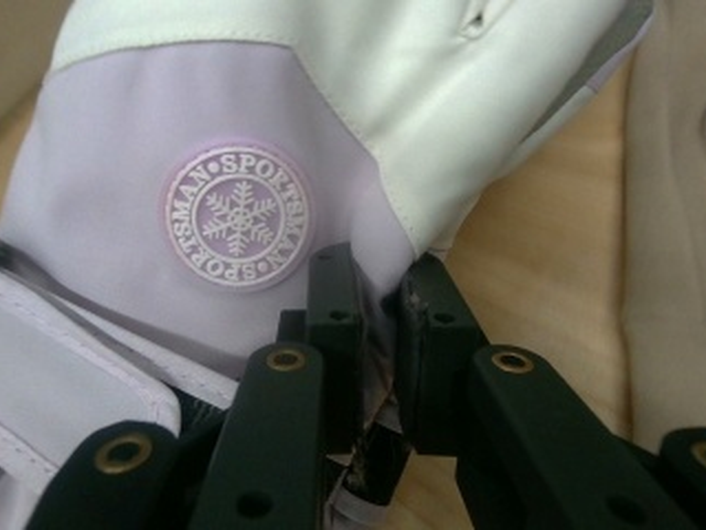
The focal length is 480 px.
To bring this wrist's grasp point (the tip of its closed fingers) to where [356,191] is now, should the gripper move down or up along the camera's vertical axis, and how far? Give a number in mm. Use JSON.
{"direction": "up", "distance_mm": 21}

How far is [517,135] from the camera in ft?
0.302

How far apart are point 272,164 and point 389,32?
0.107ft

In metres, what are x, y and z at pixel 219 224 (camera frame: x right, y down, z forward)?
(-0.025, -0.008, 0.089)

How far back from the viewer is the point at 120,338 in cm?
8.8

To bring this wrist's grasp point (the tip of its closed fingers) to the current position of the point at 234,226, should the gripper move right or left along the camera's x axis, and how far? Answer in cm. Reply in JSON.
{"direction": "left", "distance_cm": 2.4}

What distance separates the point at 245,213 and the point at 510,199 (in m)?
0.112

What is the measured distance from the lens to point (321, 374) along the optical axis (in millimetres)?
68

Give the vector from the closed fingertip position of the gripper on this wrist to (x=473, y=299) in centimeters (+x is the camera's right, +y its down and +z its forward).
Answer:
(3.7, 0.5, 4.5)

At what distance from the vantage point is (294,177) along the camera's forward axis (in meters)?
0.090

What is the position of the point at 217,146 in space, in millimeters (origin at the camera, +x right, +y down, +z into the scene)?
(-25, -22, 86)

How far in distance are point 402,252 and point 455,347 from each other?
0.025 meters

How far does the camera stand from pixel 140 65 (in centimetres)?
8.6

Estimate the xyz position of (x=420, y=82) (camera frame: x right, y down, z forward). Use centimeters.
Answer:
(1.2, -3.4, 9.0)

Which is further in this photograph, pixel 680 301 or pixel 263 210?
pixel 680 301

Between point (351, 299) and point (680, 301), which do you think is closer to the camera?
point (351, 299)

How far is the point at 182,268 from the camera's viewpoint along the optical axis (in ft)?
0.298

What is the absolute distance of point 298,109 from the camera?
8.8 centimetres

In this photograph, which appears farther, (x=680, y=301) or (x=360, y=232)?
(x=680, y=301)

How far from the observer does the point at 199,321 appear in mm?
94

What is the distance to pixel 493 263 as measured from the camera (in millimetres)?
162

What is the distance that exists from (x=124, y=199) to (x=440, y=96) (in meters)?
0.062

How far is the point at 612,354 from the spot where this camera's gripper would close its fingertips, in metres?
0.081

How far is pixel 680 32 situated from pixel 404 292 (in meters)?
0.178
